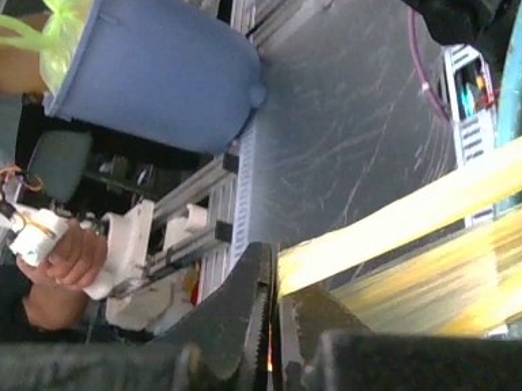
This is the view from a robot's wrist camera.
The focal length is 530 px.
**Question:** Would a 15 centimetres slot accommodate the bin located at column 162, row 72 widthwise? (Y/N)
**Answer:** N

**Question:** Find the distance between the bin located at column 162, row 72 and the camera. A rough figure will do. Say it as you would aloud.
**Answer:** seventy-four centimetres

**Question:** What's the depth of the bag located at column 56, row 42 in this frame? A rough figure will do. Say it as you would aloud.
**Answer:** seventy-three centimetres

